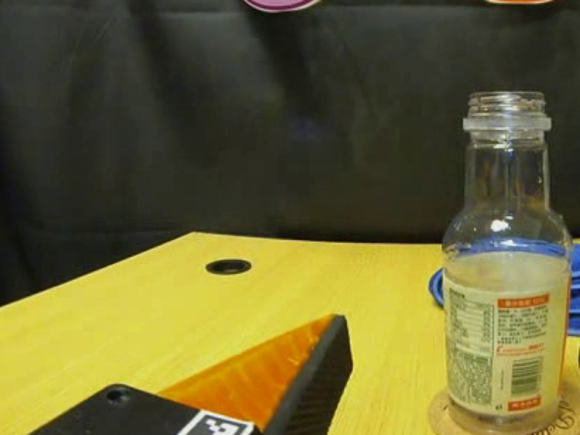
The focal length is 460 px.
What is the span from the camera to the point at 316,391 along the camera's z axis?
0.124 meters

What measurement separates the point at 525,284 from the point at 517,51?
42.4cm

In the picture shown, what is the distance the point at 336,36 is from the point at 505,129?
0.428 meters

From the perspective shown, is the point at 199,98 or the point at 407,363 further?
the point at 199,98

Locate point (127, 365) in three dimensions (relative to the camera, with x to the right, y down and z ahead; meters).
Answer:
(-0.135, 0.130, 0.318)

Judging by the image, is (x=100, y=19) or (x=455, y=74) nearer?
(x=455, y=74)

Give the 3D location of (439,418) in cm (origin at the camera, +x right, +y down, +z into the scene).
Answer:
(6.9, 13.2, 22.4)

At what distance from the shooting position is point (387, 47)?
50.5 centimetres

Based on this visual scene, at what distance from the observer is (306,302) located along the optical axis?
0.431 m

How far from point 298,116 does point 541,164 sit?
44.9 cm

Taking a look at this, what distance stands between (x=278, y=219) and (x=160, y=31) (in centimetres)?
35.9

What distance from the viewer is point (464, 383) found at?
0.190 m

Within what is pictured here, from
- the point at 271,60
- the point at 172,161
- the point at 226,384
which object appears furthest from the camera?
the point at 172,161

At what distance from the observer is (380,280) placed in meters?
0.472

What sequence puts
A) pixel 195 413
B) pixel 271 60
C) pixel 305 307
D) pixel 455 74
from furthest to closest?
pixel 271 60
pixel 455 74
pixel 305 307
pixel 195 413

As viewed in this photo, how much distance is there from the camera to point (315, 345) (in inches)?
5.56

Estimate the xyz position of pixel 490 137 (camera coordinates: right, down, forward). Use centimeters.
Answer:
(7.9, -3.5, 16.3)

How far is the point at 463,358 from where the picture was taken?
0.185 m

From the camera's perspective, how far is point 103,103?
0.682 m

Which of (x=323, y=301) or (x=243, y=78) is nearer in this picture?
(x=323, y=301)

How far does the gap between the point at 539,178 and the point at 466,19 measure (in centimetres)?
40.0

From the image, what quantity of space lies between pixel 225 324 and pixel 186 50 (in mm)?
438

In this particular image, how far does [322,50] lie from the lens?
0.539 m
